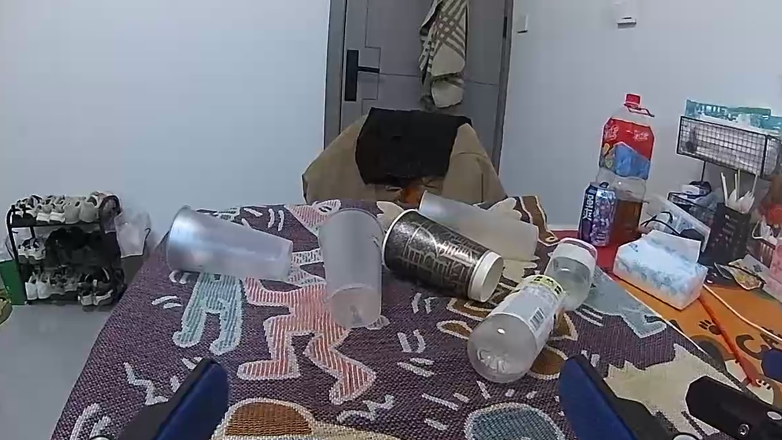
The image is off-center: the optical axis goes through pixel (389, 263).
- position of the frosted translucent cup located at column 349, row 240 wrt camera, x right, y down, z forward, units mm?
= (-51, -7, 488)
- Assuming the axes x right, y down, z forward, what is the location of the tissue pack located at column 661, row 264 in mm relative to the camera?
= (407, 28, 529)
